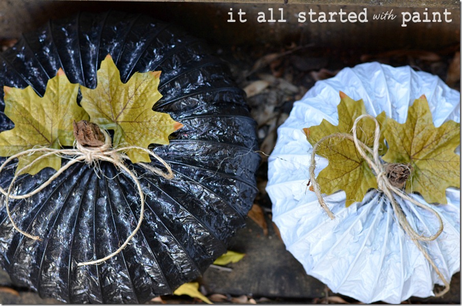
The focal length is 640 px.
Estimate how far from the lens the brown leaf on ground at (258, 218) is. Answer: Approximately 72.0 centimetres.
what is distance of the green maple leaf at (346, 152) to the camera Answer: Its depth is about 58.6 centimetres.
Depth-wise, which is further back, the dried fallen leaf at (229, 258) or the brown pumpkin stem at (88, 133)? Answer: the dried fallen leaf
